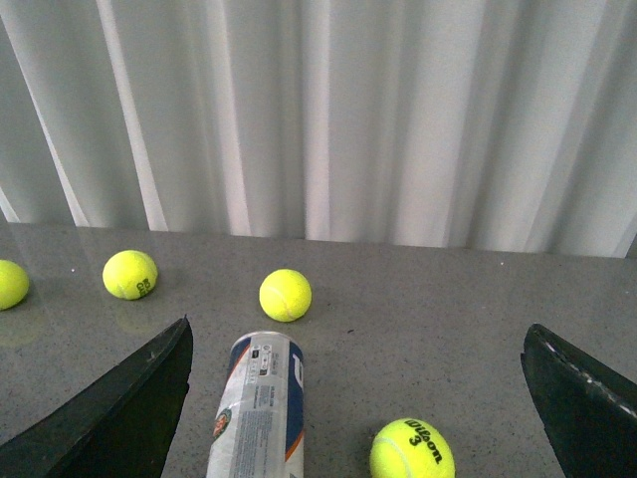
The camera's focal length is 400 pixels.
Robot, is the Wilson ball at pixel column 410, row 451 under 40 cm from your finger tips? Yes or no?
Yes

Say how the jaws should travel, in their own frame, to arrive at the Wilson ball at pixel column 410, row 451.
6.2 cm to the right, 22.0 cm down, 10.6 cm forward

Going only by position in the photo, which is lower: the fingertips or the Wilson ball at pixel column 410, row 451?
The Wilson ball at pixel column 410, row 451

